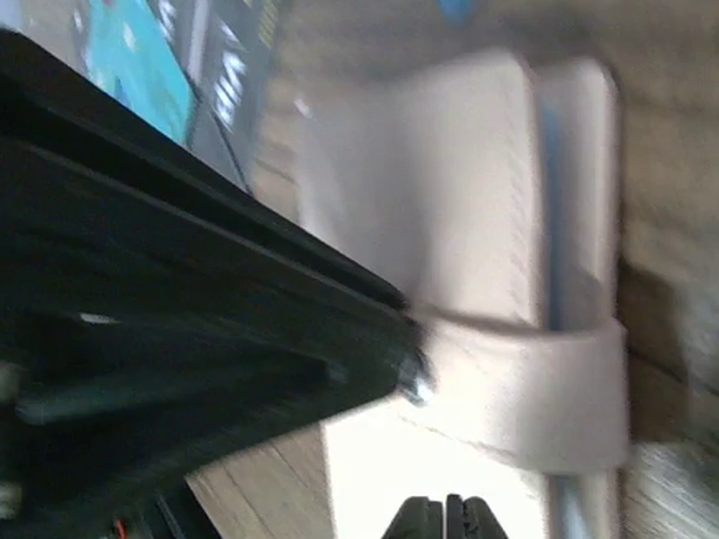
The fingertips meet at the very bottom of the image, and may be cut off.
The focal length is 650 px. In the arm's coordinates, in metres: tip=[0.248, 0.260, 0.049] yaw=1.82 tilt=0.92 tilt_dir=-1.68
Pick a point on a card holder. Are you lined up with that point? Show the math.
Card holder: at (464, 180)
Where the gripper would land if lowered straight down: (520, 504)
Gap right in the image ≈ -0.012 m
Gap up in the image ≈ 0.051 m
Image right, in the arm's axes = (cos(yaw), sin(yaw)) = (cos(1.82), sin(1.82)) = (-0.247, 0.969)
Image up, in the arm's axes = (-sin(yaw), cos(yaw)) = (-0.969, -0.247)
Move = gap right × image right + gap up × image up = -0.012 × (-0.247, 0.969) + 0.051 × (-0.969, -0.247) = (-0.046, -0.024) m
Goal = tip + move = (0.248, 0.260) + (-0.046, -0.024) = (0.202, 0.236) m
Distance to move = √((-0.046)² + (-0.024)²) = 0.052 m
Lined up (within 0.02 m)? 0.052 ≥ 0.02, so no
